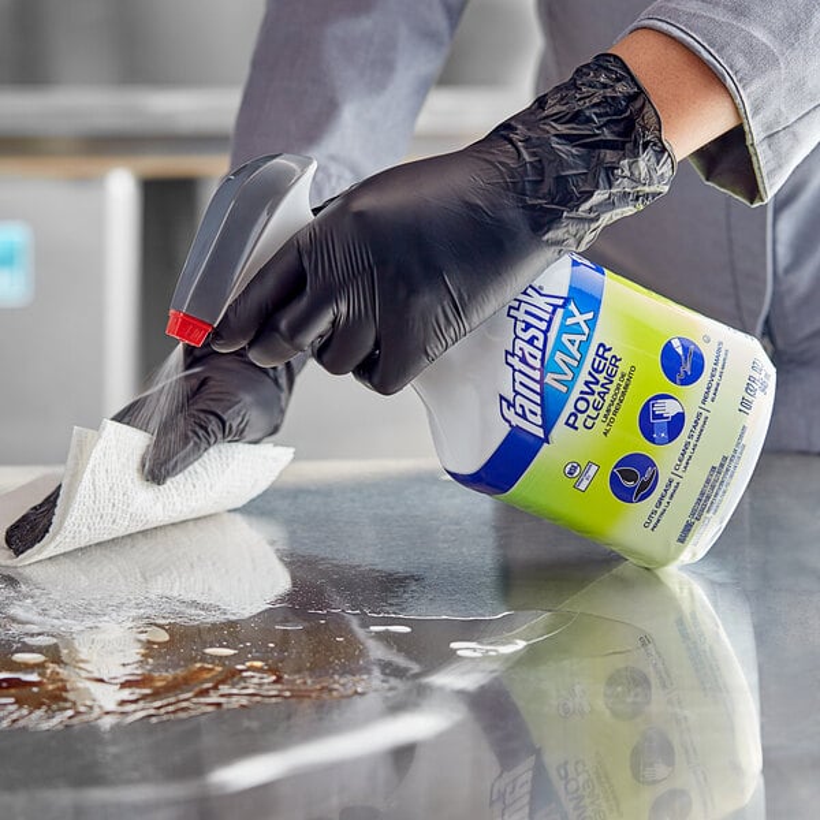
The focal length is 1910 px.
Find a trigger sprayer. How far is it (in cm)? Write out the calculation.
Pixel: (545, 384)
Edge pixels: (201, 228), (750, 474)
Span in pixels = √((750 − 201)² + (474 − 228)²) = 602 px
Actual span ≈ 26.9 cm
Depth = focal length × actual span ÷ span in pixels = 1910 × 26.9 ÷ 602 = 85.3 cm
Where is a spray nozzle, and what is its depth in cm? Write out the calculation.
Pixel: (238, 239)
Edge pixels: (174, 336), (295, 155)
Span in pixels = √((295 − 174)² + (336 − 155)²) = 218 px
Actual span ≈ 9.3 cm
Depth = focal length × actual span ÷ span in pixels = 1910 × 9.3 ÷ 218 = 81.5 cm
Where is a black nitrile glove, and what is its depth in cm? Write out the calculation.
Pixel: (454, 235)
Edge pixels: (220, 350), (655, 112)
Span in pixels = √((655 − 220)² + (350 − 112)²) = 496 px
Actual span ≈ 21.6 cm
Depth = focal length × actual span ÷ span in pixels = 1910 × 21.6 ÷ 496 = 83.2 cm
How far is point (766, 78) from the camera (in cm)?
86.3
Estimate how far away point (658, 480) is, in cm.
86.6
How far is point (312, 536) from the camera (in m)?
0.983
